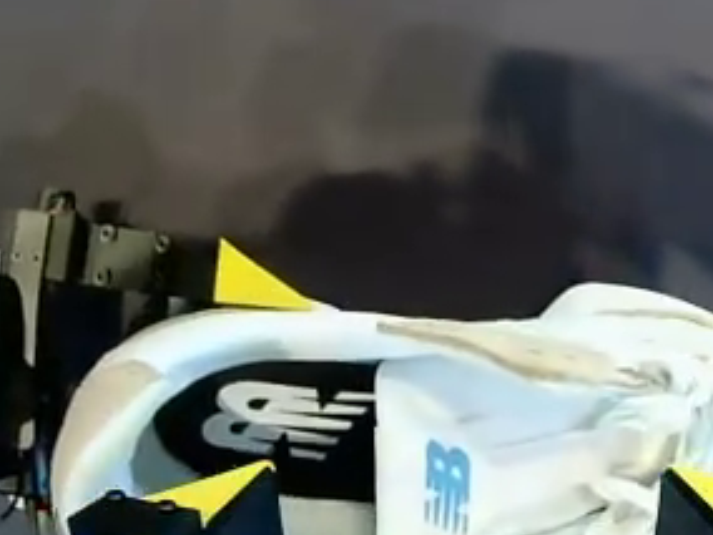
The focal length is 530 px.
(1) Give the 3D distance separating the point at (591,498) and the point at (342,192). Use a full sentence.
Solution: In the real scene, the point at (591,498) and the point at (342,192) are separated by 5.8 in, point to point.
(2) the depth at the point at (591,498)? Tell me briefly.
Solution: The depth of the point at (591,498) is 5.4 in.
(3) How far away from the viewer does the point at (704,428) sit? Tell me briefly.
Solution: The point at (704,428) is at a depth of 5.2 in.
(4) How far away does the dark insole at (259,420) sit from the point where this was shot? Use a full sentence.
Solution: Along the camera's viewing axis, the dark insole at (259,420) is 6.9 in out.
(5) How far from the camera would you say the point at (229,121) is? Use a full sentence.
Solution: Looking through the camera, the point at (229,121) is about 8.3 in away.
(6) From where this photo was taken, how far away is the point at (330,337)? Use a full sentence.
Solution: The distance from the camera to the point at (330,337) is 5.1 in.
